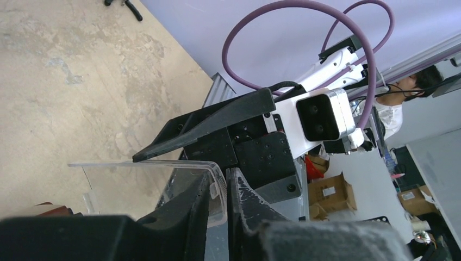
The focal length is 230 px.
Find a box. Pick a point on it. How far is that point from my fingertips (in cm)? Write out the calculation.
Where the fingertips would meet: at (221, 172), depth ≈ 14.8 cm
Box: at (330, 191), depth ≈ 251.3 cm
Ahead = object depth − fingertip depth = 251.3 − 14.8 = 236.5 cm
Right of the fingertips ≈ 105.4 cm
Down from the fingertips ≈ 61.1 cm
Distance = √(ahead² + right² + down²) = √(236.5² + 105.4² + 61.1²) = 266.0 cm
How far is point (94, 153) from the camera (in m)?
0.384
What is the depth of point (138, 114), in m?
0.484
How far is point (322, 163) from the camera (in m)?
2.927
